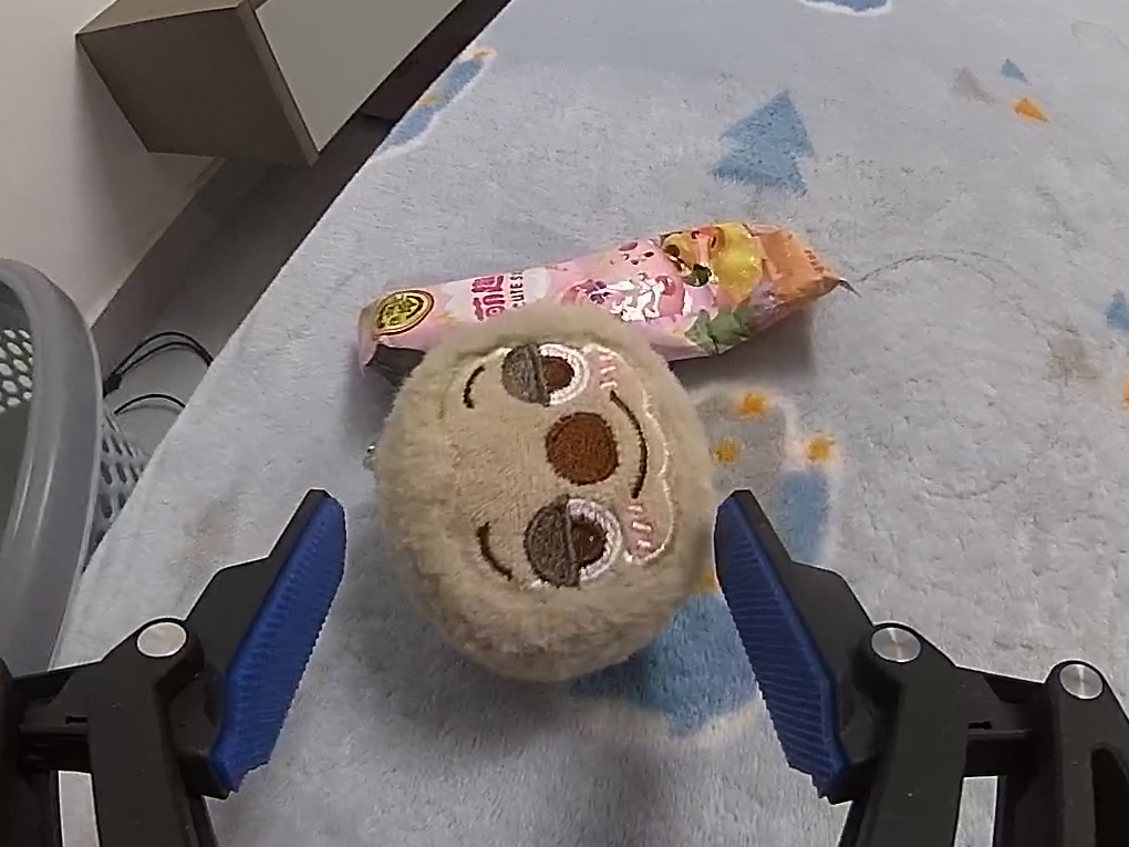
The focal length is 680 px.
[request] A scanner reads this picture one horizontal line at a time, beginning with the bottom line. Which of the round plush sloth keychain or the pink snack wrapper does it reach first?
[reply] the round plush sloth keychain
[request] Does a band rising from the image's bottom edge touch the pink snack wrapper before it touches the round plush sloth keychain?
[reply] no
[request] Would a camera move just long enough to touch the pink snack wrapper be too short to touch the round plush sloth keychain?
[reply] no
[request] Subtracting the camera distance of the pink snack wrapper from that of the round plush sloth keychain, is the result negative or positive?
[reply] negative
